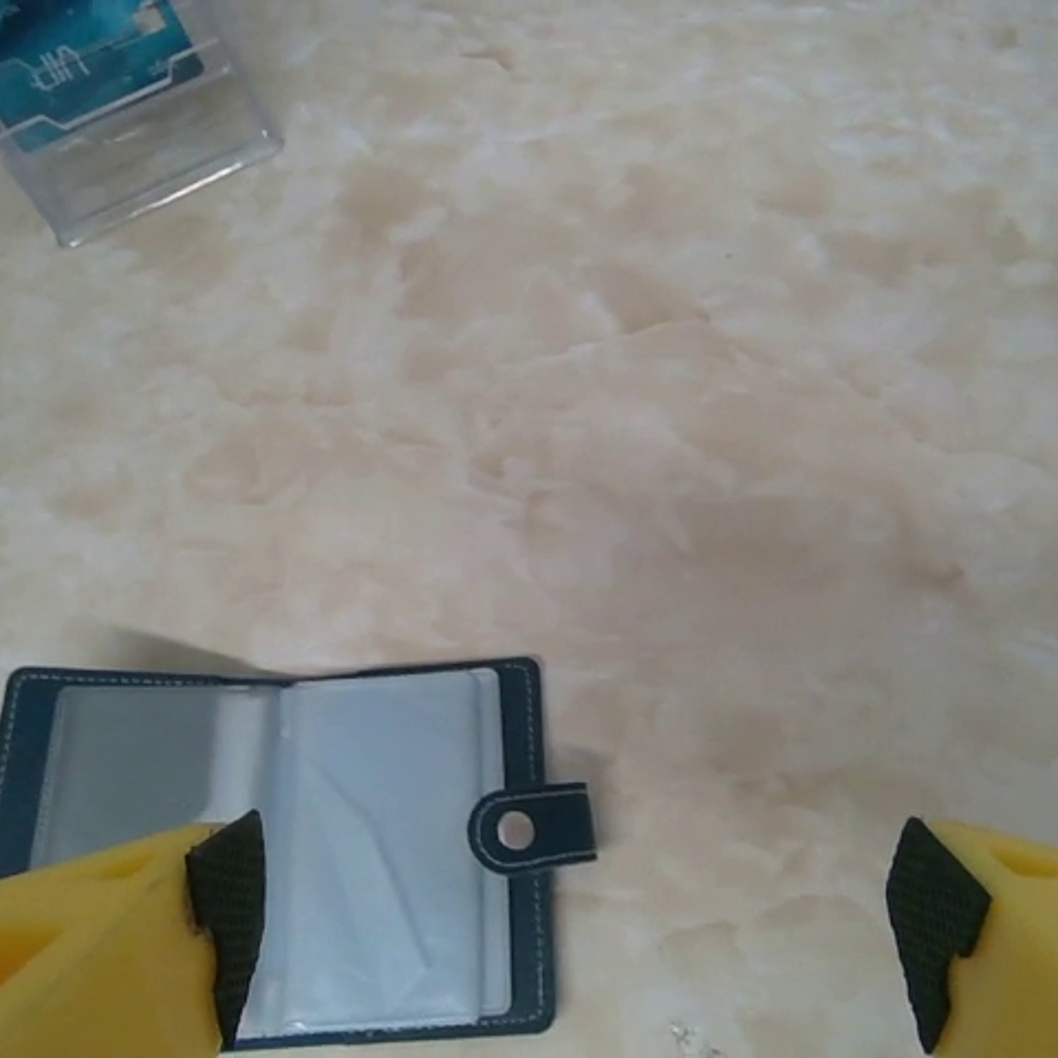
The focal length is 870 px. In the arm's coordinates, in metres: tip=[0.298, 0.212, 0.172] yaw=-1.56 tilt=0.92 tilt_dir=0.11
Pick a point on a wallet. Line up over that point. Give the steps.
Wallet: pixel (419, 832)
Where the gripper would land: (645, 930)
Error right in the picture ≈ -0.063 m
Error up in the picture ≈ 0.026 m
Picture right, in the arm's axes = (cos(yaw), sin(yaw)) = (cos(-1.56), sin(-1.56)) = (0.011, -1.000)
Picture up, in the arm's axes = (-sin(yaw), cos(yaw)) = (1.000, 0.011)
Move = error right × picture right + error up × picture up = -0.063 × (0.011, -1.000) + 0.026 × (1.000, 0.011) = (0.025, 0.063) m
Target = tip + move = (0.298, 0.212) + (0.025, 0.063) = (0.323, 0.275) m
Distance to move = √(0.025² + 0.063²) = 0.068 m
Lined up before moving (within 0.02 m)? 0.068 ≥ 0.02, so no
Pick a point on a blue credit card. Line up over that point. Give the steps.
Blue credit card: pixel (51, 65)
Where the gripper would land: (645, 930)
Error right in the picture ≈ -0.232 m
Error up in the picture ≈ 0.330 m
Picture right, in the arm's axes = (cos(yaw), sin(yaw)) = (cos(-1.56), sin(-1.56)) = (0.011, -1.000)
Picture up, in the arm's axes = (-sin(yaw), cos(yaw)) = (1.000, 0.011)
Move = error right × picture right + error up × picture up = -0.232 × (0.011, -1.000) + 0.330 × (1.000, 0.011) = (0.327, 0.236) m
Target = tip + move = (0.298, 0.212) + (0.327, 0.236) = (0.625, 0.448) m
Distance to move = √(0.327² + 0.236²) = 0.403 m
Lined up before moving (within 0.02 m)? 0.403 ≥ 0.02, so no
